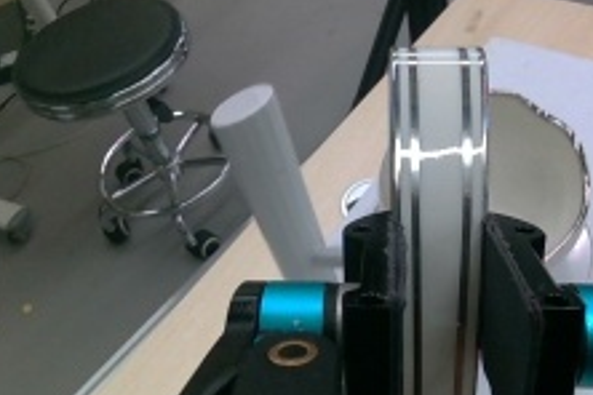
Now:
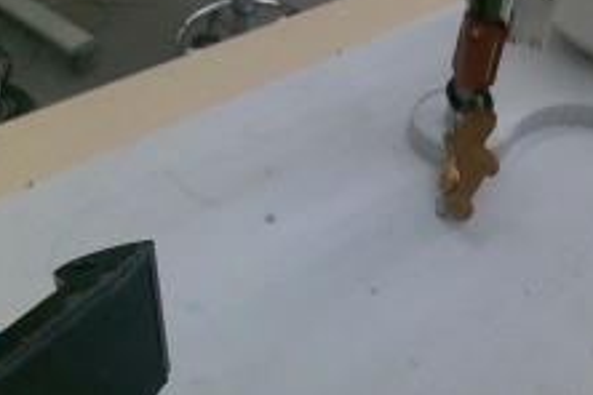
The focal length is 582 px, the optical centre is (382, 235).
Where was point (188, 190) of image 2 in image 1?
out of view
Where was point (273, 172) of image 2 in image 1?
out of view
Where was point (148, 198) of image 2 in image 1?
out of view
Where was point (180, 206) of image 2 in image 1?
out of view
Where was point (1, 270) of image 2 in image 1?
out of view
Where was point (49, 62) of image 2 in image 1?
out of view
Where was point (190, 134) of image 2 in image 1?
out of view
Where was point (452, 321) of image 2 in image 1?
out of view
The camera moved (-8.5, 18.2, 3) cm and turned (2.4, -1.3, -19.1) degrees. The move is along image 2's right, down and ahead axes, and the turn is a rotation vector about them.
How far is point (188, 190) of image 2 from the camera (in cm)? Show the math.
Match in image 1: out of view, so can't triangulate
Depth ≈ 29.3 cm
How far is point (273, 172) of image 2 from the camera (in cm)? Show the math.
Match in image 1: out of view, so can't triangulate
Depth ≈ 30.5 cm
